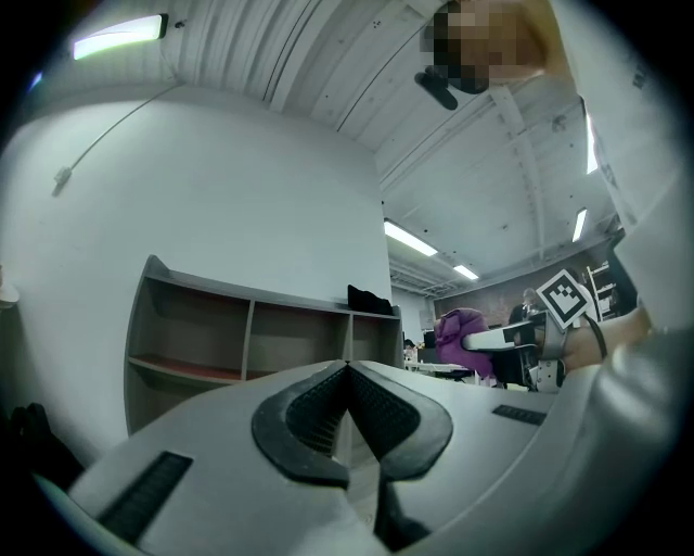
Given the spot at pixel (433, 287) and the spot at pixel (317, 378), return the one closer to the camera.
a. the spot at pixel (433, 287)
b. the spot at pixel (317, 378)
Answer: b
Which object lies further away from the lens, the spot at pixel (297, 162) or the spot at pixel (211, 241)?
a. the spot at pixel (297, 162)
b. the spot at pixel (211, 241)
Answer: a
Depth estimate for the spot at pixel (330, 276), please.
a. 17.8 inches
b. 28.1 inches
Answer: b
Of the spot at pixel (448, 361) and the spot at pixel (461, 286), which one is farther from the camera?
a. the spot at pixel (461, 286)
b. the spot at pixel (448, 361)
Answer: a
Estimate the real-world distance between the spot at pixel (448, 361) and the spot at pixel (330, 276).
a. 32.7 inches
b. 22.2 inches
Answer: b
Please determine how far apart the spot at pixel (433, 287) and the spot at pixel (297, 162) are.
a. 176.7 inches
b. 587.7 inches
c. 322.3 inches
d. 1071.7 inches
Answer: a
